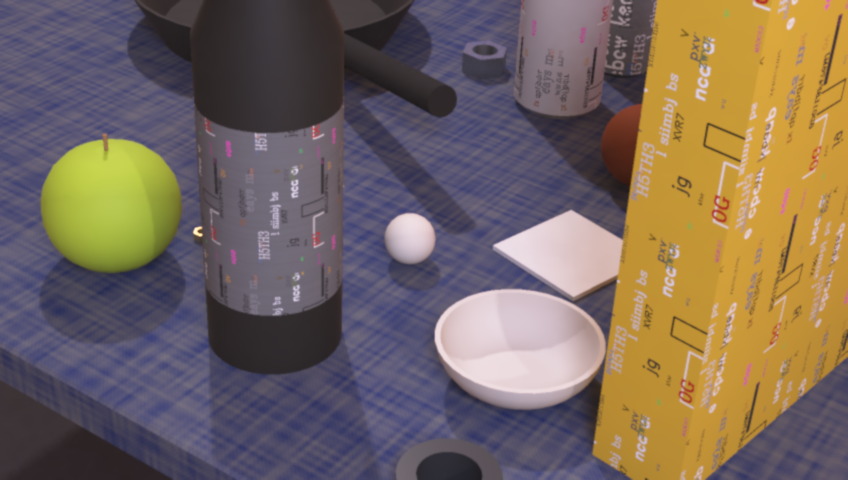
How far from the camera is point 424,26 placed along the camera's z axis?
1.131m

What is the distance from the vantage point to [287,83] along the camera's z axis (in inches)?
25.27

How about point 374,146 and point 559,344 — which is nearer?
point 559,344

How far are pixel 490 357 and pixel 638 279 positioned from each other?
5.91 inches

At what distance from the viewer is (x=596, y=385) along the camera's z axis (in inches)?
29.08

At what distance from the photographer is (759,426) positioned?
0.706 metres

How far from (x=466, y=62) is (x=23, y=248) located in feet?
1.269

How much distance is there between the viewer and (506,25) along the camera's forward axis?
3.739 feet

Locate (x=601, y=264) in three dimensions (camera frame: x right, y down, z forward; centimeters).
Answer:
(11.0, 1.5, 83.3)

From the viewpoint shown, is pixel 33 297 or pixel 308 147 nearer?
pixel 308 147

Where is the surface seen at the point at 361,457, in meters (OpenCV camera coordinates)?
(-0.032, 0.110, 0.683)

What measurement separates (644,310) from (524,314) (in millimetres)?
145

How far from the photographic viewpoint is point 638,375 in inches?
25.39

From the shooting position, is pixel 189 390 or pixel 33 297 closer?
pixel 189 390

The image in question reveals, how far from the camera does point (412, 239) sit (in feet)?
2.661

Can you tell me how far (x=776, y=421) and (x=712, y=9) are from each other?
273 mm

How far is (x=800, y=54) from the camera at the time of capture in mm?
555
